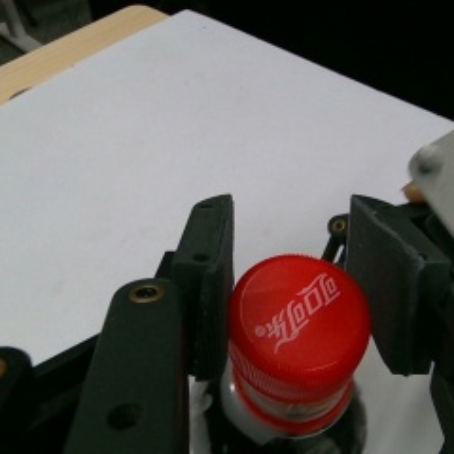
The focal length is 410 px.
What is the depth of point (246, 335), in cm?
8.4
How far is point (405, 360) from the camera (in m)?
0.085
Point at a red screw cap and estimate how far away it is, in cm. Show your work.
Pixel: (297, 328)
Edges: (299, 256), (299, 401)
Apparent span = 401 − 256 = 145 px
True span ≈ 3.1 cm
Distance from the camera = focal length × true span ÷ apparent span = 410 × 3.1 ÷ 145 = 8.8 cm
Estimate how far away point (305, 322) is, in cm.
8.6
